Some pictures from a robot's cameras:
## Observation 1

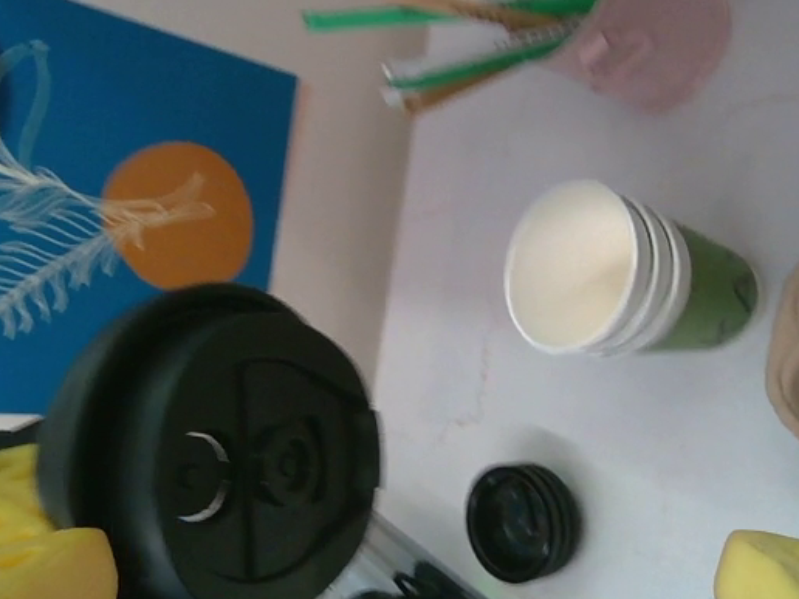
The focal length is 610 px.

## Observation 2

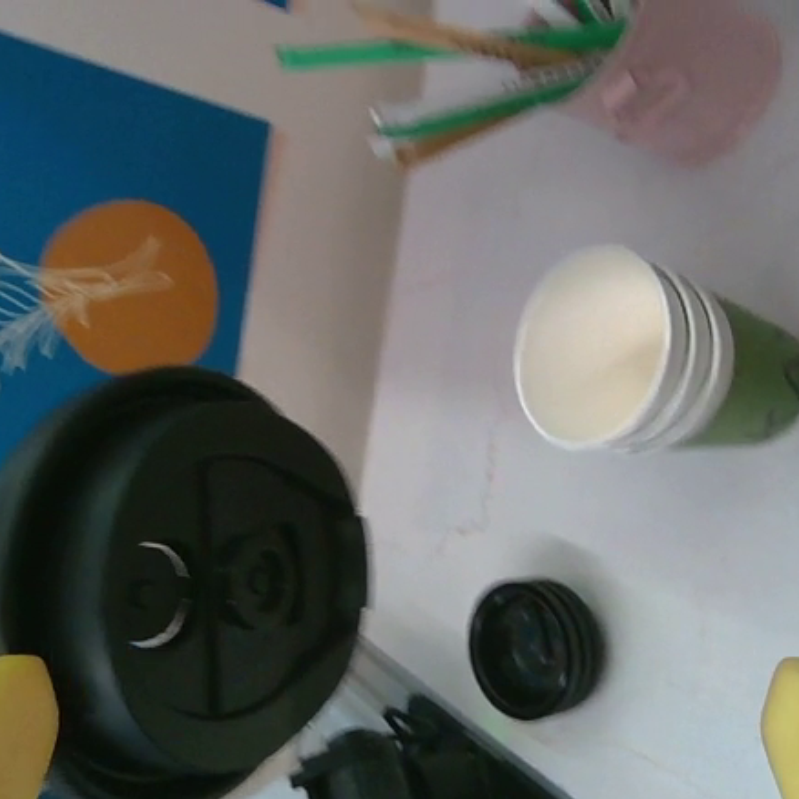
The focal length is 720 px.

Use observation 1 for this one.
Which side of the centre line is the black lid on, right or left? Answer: left
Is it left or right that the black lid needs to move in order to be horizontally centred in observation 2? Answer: right
